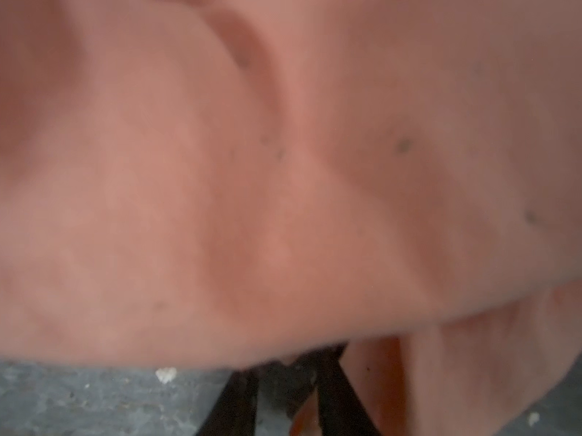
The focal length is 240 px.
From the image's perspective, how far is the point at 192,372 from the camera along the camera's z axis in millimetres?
94

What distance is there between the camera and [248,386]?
7.1 centimetres

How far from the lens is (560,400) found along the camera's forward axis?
0.105 m

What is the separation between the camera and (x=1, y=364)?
0.089 metres

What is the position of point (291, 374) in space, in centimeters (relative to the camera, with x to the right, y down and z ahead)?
(0.0, 5.8, 9.6)

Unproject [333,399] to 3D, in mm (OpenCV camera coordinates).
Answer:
(12, 47, 68)

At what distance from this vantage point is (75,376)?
91 mm

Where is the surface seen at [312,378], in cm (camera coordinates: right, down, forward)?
(0.8, 6.0, 9.7)

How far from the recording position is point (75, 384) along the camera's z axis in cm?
9.1

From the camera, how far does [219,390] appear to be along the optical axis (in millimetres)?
95

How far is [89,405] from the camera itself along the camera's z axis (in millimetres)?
92

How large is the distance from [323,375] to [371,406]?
2.1 cm

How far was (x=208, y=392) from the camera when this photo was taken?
3.73 inches

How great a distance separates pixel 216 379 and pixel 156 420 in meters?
0.027
